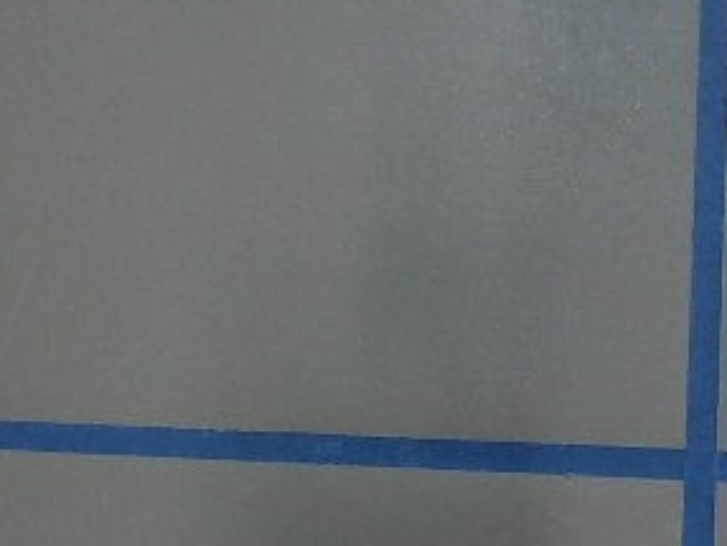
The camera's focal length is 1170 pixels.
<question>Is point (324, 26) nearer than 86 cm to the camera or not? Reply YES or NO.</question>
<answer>YES.</answer>
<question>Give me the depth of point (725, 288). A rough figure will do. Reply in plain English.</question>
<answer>Point (725, 288) lies at roughly 37 cm from the camera.</answer>
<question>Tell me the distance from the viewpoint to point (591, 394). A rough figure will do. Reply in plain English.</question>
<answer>Point (591, 394) sits 37 cm from the camera.</answer>
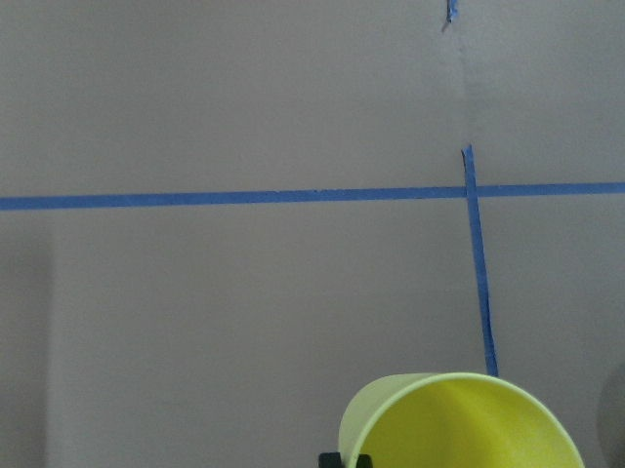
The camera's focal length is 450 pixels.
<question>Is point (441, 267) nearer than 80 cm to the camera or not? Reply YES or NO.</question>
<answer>YES.</answer>
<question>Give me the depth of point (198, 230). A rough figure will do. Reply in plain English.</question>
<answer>Point (198, 230) lies at roughly 35 cm from the camera.</answer>
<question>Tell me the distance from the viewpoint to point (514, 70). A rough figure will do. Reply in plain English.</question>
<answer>Point (514, 70) sits 41 cm from the camera.</answer>
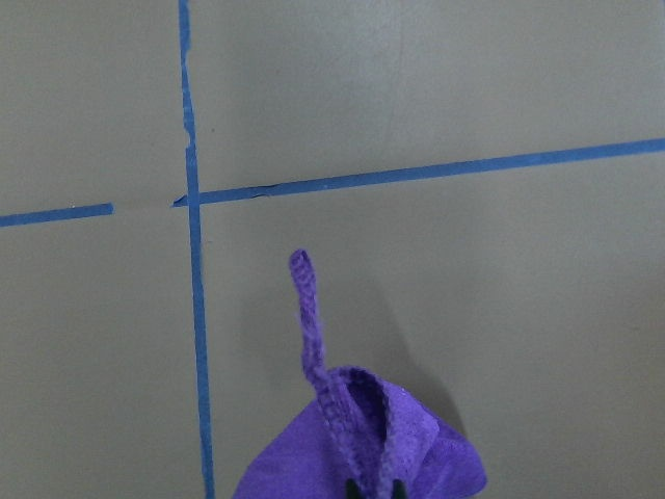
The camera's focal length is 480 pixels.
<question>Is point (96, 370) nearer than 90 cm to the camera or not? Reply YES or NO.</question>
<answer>YES.</answer>
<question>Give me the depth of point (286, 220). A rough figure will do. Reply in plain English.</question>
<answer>Point (286, 220) lies at roughly 40 cm from the camera.</answer>
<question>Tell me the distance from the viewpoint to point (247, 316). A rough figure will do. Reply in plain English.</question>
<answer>Point (247, 316) sits 40 cm from the camera.</answer>
